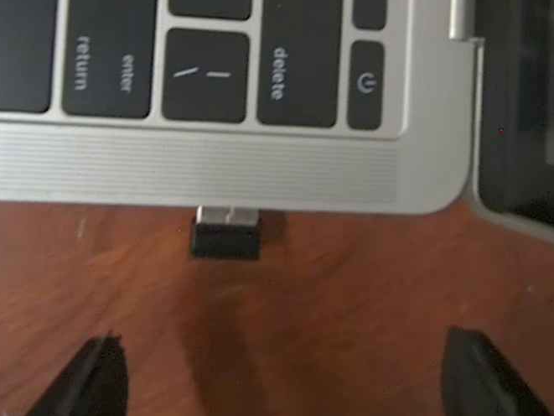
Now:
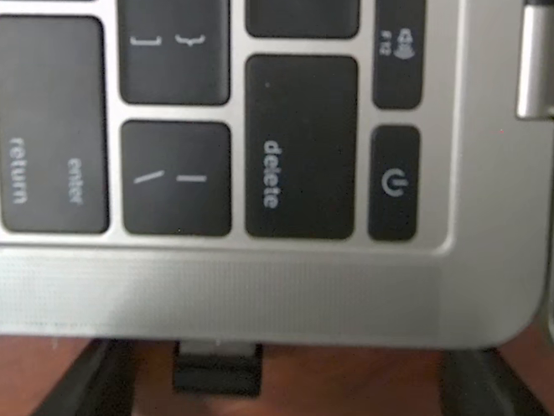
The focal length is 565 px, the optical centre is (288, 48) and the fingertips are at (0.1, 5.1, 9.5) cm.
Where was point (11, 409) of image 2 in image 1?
[33, 296]
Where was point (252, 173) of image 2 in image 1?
[264, 72]
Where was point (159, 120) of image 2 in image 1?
[197, 29]
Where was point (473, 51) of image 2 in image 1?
out of view
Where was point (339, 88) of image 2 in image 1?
[329, 12]
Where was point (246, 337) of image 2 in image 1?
[252, 205]
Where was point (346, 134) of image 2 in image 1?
[333, 46]
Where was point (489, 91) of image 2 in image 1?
[430, 20]
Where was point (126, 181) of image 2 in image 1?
[167, 75]
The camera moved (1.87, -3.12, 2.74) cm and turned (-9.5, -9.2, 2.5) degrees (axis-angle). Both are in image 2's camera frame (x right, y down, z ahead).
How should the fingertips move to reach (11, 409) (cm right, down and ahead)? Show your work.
Match in image 1: (33, 296)
Lens distortion: small
With the camera's turn undone = (33, 296) rotated by (9.5, 9.2, -2.5) degrees = (154, 189)
Parallax in y = 189 - 409 = -220 px
Pixels from centre = 189 - 48 = 141 px
Depth = (focal length * move down - pixels from centre * move ahead) / parallax = (565 * (-3.12) - 141 * 2.74) / (-220) = (-1762.8 - 386.34) / (-220) = -2149.14 / (-220) = 9.8 cm
Right of the camera ~ -4.8 cm
Down from the camera ~ 5.8 cm
From the fingertips = (right, down, depth) - fingertips = (-4.8, 5.8, 9.8) - (0.1, 5.1, 9.5) = (-4.9, 0.7, 0.3) cm
Between the fingers? maybe
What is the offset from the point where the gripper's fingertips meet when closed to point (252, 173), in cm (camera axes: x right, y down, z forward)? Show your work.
Match in image 1: (264, 72)
Lens distortion: small
With the camera's turn undone = (264, 72) rotated by (9.5, 9.2, -2.5) degrees = (354, -23)
Parallax in y = -23 - 173 = -196 px
Pixels from centre = -23 - 48 = -71 px
Depth = (focal length * move down - pixels from centre * move ahead) / parallax = (565 * (-3.12) - (-71) * 2.74) / (-196) = (-1762.8 - (-194.54)) / (-196) = -1568.26 / (-196) = 8.0 cm
Right of the camera ~ -0.5 cm
Down from the camera ~ 1.6 cm
From the fingertips = (right, down, depth) - fingertips = (-0.5, 1.6, 8.0) - (0.1, 5.1, 9.5) = (-0.6, -3.5, -1.5) cm
Between the fingers? no
